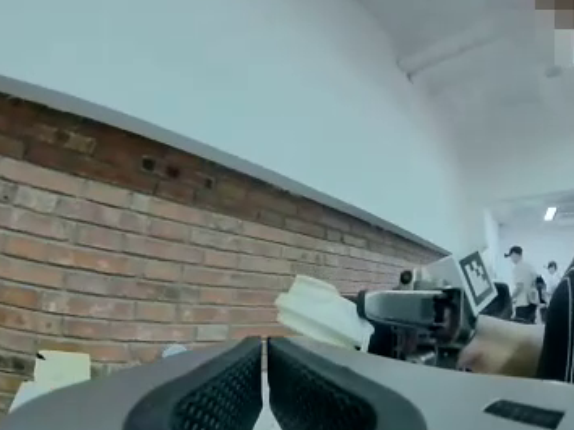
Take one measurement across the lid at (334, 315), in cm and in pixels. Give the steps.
True span: about 8.0 cm
Endpoints: (278, 297), (372, 328)
Apparent span = sqrt((372 - 278)^2 + (328 - 297)^2) = 99 px
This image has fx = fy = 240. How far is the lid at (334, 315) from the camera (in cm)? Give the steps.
Depth = focal length * true span / apparent span = 240 * 8.0 / 99 = 19.4 cm
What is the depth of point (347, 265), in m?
1.119
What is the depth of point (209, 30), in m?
0.644
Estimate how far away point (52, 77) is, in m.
0.395
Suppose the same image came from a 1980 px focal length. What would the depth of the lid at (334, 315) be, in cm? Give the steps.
Depth = focal length * true span / apparent span = 1980 * 8.0 / 99 = 160.0 cm
